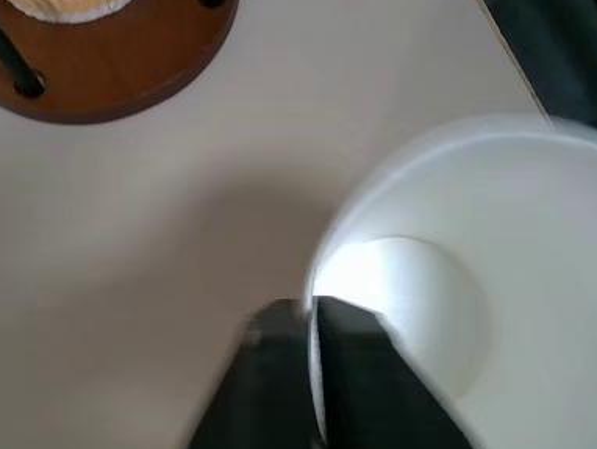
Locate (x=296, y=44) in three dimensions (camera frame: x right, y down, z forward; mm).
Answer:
(-1, -56, 198)

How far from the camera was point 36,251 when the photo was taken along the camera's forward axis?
0.571 ft

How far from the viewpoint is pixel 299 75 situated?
0.643 ft

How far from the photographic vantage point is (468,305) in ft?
0.52

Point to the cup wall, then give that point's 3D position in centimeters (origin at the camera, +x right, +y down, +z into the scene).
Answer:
(550, 365), at (5.5, 3.1, 13.8)

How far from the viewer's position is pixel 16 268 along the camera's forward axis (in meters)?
0.17

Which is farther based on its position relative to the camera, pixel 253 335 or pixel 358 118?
pixel 358 118

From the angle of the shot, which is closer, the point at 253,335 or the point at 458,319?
the point at 253,335

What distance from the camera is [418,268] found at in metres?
0.16

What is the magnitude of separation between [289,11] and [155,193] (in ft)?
0.24

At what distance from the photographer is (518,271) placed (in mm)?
145

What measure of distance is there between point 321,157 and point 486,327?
69mm

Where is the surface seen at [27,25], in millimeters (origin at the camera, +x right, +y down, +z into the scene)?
(-85, -62, 189)

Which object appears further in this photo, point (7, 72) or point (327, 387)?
point (7, 72)

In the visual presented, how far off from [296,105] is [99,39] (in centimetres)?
6.4

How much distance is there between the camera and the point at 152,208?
0.594 feet

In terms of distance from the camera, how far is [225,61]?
0.641 ft
